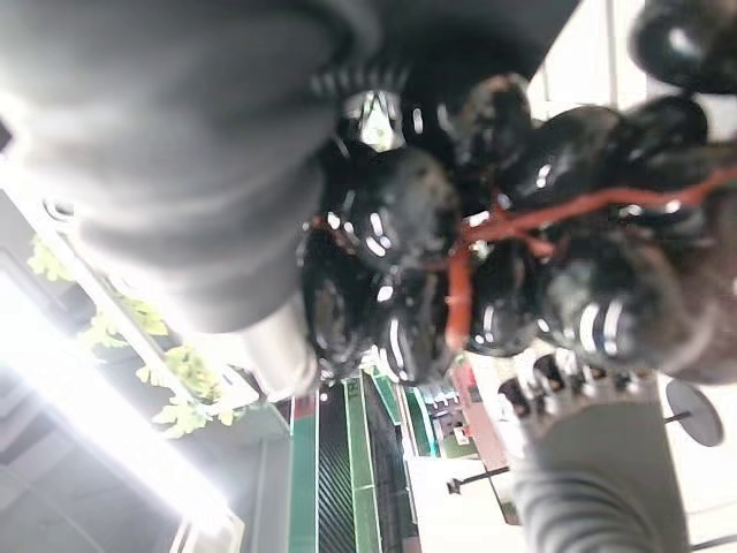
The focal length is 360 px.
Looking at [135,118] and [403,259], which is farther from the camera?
[403,259]

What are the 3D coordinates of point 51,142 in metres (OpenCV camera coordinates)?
(-0.039, -0.020, 0.047)

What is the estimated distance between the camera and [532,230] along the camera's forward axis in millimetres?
74

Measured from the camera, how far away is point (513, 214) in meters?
0.075

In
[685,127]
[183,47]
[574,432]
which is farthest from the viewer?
[574,432]

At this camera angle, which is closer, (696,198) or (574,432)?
(696,198)

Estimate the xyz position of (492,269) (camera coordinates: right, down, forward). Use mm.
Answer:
(29, -5, 75)

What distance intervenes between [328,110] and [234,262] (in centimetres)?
3.0

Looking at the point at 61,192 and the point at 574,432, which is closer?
the point at 61,192

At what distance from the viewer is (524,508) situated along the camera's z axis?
7.49 inches

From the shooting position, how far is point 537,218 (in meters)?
0.073

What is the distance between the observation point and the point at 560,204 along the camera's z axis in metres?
0.071

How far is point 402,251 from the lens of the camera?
0.229 feet

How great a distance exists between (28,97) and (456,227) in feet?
0.218

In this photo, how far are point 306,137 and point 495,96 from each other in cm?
3.6

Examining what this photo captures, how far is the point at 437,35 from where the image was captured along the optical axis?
6.5 cm

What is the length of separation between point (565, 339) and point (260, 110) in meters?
0.065

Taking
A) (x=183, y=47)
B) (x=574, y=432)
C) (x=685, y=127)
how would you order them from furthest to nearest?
(x=574, y=432) > (x=685, y=127) > (x=183, y=47)

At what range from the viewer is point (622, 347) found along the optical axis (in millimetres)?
60

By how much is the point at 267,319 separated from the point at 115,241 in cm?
2.8

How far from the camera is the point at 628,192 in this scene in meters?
0.068

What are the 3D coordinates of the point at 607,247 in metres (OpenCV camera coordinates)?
(0.044, -0.008, 0.063)

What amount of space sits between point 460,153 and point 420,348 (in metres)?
0.040
